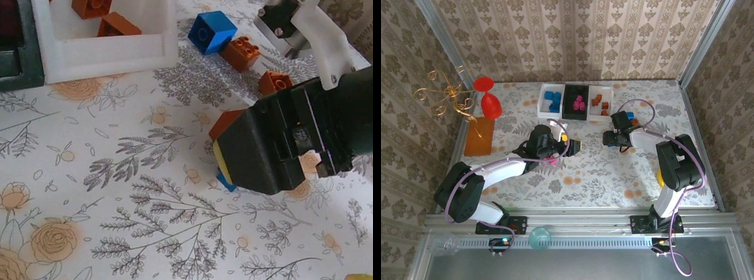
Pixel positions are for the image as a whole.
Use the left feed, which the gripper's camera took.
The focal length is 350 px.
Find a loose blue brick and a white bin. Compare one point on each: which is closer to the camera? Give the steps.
Loose blue brick: at (212, 31), depth ~ 37.2 cm
White bin: at (109, 51), depth ~ 27.3 cm
Comparison: 27.3 < 37.2
Closer: white bin
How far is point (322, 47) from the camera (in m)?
0.212
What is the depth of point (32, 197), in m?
0.227
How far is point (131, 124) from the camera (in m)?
0.295
